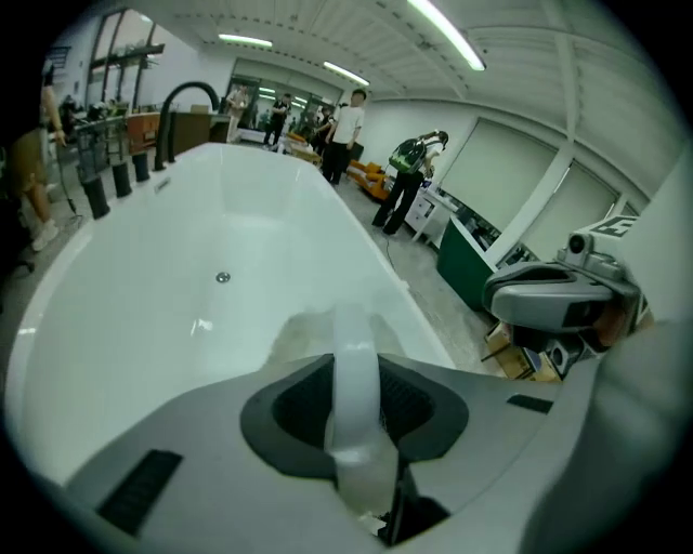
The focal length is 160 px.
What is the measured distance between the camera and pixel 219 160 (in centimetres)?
70.7

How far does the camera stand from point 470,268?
1.686m

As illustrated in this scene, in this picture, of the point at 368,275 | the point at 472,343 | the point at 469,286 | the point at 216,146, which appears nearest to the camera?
the point at 368,275

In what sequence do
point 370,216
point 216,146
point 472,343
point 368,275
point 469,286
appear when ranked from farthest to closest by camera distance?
point 370,216
point 469,286
point 472,343
point 216,146
point 368,275

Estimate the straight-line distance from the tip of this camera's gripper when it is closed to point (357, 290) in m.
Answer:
0.337

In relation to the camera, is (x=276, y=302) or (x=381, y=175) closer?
(x=276, y=302)

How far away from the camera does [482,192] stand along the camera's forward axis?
2002 mm

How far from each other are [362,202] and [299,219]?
2180 millimetres

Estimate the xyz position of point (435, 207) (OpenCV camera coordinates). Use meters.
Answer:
(1.312, -1.031, 2.151)

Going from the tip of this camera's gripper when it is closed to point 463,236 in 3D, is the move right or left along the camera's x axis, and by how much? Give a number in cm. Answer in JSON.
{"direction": "right", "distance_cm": 138.8}

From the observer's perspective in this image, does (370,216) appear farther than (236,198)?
Yes

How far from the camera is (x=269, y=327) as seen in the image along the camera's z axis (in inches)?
23.07

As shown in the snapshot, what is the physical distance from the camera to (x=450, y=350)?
1156 mm

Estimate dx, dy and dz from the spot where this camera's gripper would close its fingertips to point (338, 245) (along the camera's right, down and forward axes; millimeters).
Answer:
(-38, -161, 442)

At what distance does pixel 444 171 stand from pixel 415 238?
1.550m

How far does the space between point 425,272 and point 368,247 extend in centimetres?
167.8

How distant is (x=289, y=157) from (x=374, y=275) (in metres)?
1.036

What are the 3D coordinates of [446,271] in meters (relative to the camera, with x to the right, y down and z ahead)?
(1.306, -0.072, 1.962)

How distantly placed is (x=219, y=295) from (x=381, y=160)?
183.16 inches

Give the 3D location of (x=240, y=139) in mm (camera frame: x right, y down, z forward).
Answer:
(-2966, -3851, 3279)

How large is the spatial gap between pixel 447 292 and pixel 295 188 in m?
1.901

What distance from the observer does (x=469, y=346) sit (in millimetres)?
1283

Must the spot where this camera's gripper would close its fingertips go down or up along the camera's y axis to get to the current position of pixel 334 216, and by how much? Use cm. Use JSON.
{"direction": "up", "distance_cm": 28.1}

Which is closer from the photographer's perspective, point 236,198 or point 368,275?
point 368,275

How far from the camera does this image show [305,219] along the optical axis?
0.843 metres

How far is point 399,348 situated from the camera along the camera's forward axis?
1.023 ft

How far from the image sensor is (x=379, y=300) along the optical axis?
1.245 ft
